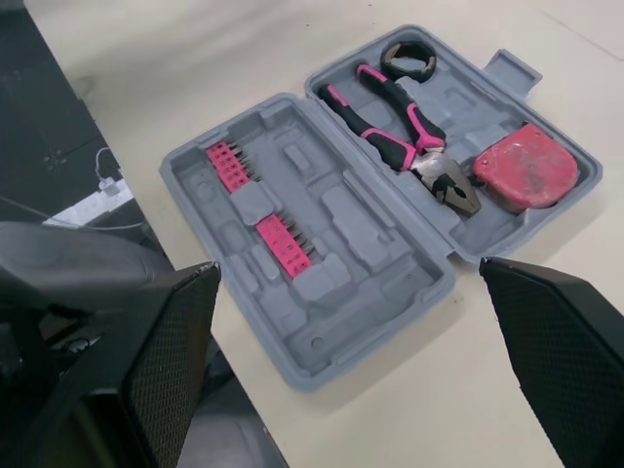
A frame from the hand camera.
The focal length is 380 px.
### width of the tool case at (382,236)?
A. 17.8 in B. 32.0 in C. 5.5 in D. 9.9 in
D.

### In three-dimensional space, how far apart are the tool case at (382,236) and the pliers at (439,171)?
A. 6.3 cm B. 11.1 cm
A.

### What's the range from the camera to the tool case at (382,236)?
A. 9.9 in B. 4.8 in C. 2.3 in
A.

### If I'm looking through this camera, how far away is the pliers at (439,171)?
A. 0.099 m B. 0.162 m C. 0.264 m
C.

